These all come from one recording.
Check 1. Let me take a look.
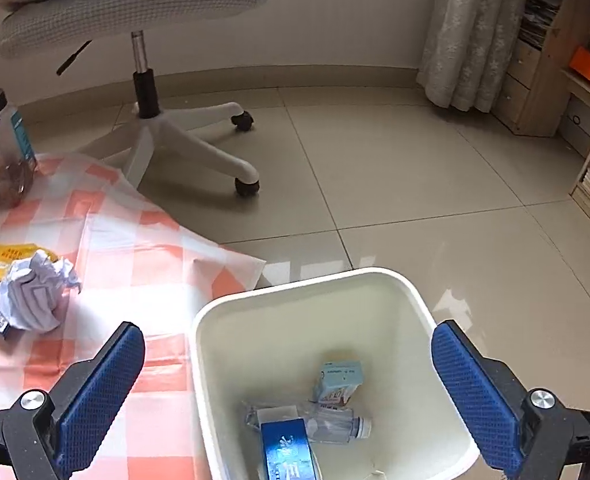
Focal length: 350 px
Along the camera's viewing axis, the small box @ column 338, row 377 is 42.8 cm out.
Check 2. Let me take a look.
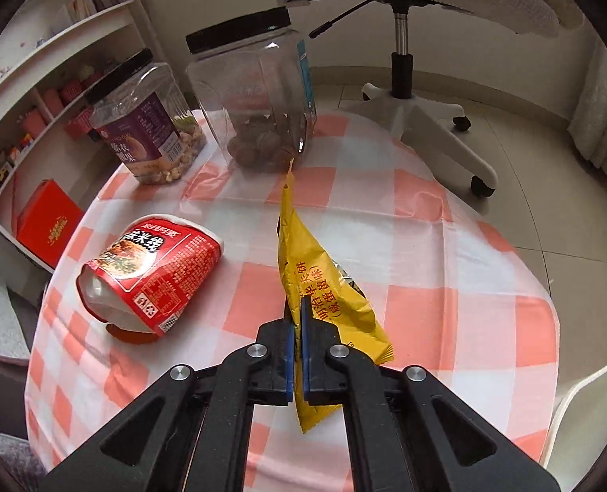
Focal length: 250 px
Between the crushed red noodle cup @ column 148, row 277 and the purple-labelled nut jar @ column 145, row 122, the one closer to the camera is the crushed red noodle cup.
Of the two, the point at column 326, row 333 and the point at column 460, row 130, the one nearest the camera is the point at column 326, row 333.
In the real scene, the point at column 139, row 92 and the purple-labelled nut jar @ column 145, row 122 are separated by 3.5 cm, point to point.
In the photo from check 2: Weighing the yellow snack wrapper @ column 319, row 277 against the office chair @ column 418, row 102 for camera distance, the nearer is the yellow snack wrapper.
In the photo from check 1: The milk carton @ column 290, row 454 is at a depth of 38.0 cm.
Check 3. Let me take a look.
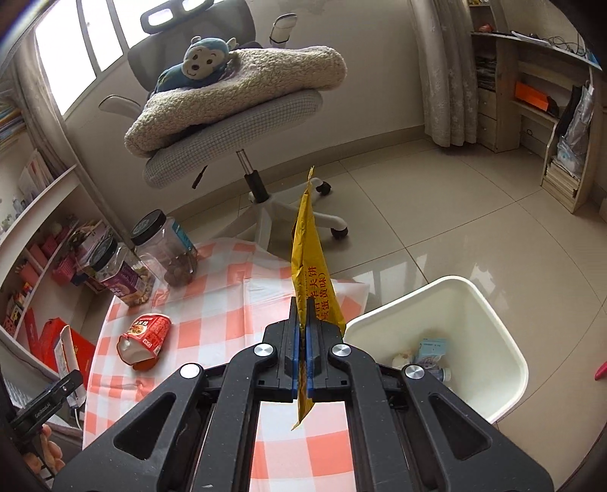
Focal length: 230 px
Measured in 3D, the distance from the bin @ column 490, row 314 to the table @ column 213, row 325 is 44.1 cm.
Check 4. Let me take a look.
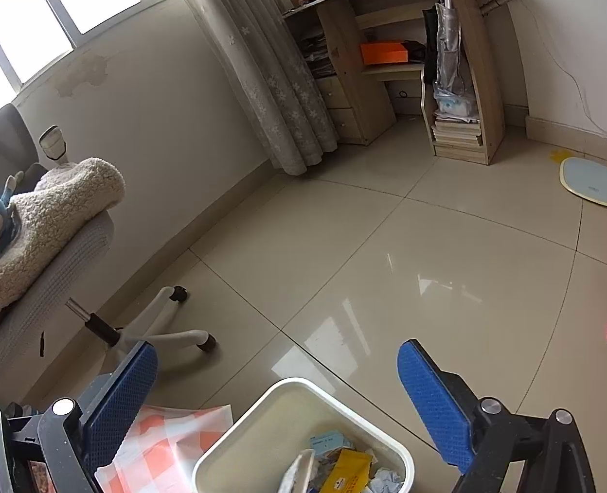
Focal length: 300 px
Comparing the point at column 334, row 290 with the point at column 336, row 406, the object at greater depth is the point at column 334, row 290.
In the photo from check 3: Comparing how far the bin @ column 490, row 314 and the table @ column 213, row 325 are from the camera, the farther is the table.
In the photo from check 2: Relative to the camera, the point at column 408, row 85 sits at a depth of 44.0 cm.
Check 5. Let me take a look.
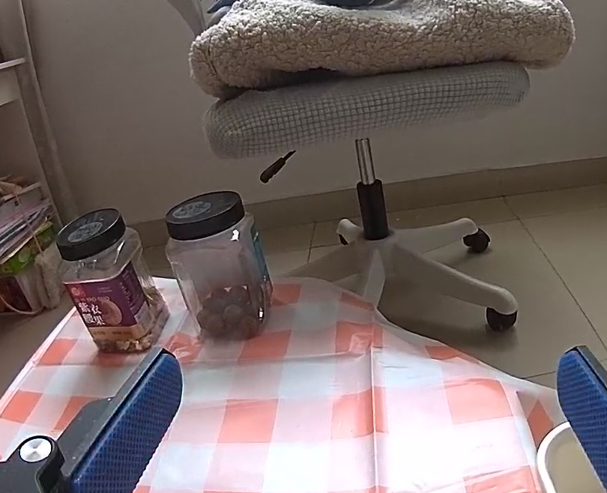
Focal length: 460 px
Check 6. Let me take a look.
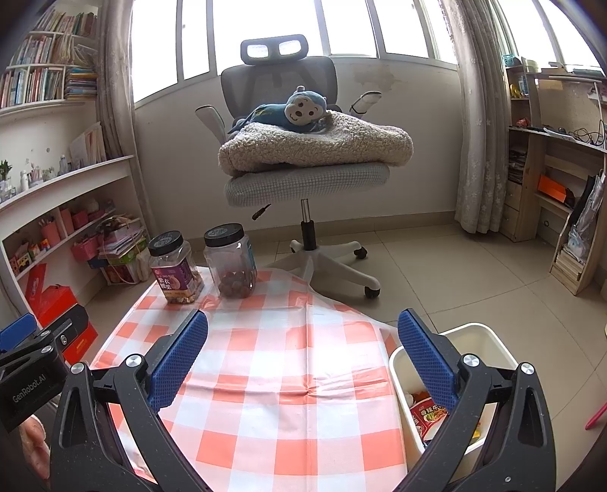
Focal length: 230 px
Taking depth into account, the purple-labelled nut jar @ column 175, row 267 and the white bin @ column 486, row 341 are 67.9 cm apart.
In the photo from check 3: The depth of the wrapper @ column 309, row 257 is 11.0 cm.
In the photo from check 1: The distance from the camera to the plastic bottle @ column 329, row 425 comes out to 44.9 cm.
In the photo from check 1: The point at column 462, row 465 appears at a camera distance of 22.3 cm.
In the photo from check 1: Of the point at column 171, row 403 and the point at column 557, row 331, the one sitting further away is the point at column 557, row 331.
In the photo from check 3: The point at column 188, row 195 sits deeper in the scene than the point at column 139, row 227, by 84.7 cm.
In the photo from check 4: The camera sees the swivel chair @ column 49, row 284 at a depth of 41.4 cm.
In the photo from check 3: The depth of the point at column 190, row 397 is 5.3 cm.
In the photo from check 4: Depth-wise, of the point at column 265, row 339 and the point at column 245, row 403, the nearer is the point at column 245, row 403.
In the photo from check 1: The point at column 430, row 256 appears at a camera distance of 73.9 cm.
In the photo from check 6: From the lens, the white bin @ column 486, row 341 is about 31.8 cm away.
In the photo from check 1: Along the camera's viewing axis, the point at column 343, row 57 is 124.1 cm out.
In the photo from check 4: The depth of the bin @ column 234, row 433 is 33.3 cm.
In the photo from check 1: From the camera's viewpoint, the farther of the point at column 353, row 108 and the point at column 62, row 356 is the point at column 353, row 108.
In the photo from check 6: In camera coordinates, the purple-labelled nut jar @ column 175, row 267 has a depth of 48.1 cm.
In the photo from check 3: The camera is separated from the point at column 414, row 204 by 83.2 cm.
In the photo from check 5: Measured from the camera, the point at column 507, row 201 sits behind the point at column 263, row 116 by 75.4 cm.
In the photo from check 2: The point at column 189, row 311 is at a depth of 17.9 cm.
